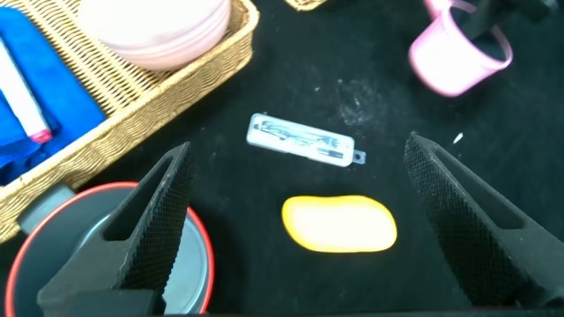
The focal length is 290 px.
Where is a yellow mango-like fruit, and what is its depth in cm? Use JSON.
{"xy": [345, 224], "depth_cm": 27.9}
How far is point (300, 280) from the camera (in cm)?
29.8
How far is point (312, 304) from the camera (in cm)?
29.3
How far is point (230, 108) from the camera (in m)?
0.341
